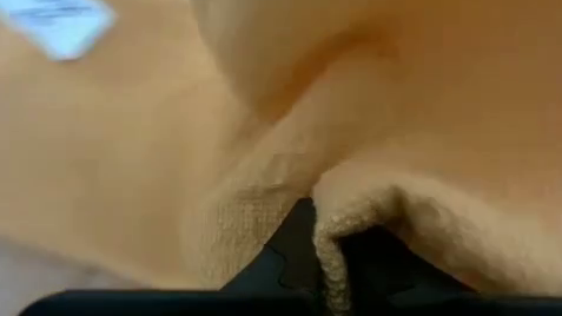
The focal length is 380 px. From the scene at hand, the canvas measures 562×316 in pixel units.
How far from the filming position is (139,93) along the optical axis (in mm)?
203

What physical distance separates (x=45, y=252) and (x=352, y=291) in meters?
0.151

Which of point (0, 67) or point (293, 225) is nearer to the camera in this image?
point (293, 225)

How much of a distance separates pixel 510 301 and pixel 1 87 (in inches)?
8.94

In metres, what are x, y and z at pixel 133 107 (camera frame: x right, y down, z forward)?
(-0.077, -0.026, 0.198)

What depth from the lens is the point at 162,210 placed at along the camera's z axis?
0.172m

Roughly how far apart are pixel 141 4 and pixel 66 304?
0.230 meters

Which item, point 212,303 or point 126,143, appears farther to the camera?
point 126,143

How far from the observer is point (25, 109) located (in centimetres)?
18.6

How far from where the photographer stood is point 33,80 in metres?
0.193

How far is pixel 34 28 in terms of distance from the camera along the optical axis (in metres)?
0.203

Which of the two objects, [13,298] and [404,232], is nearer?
[404,232]

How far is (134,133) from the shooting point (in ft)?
0.626

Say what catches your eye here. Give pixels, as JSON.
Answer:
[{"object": "towel", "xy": [331, 242]}]

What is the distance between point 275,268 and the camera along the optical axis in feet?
0.211

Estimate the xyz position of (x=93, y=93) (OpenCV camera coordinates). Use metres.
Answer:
(-0.099, -0.034, 0.198)

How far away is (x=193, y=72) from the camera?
0.684 ft
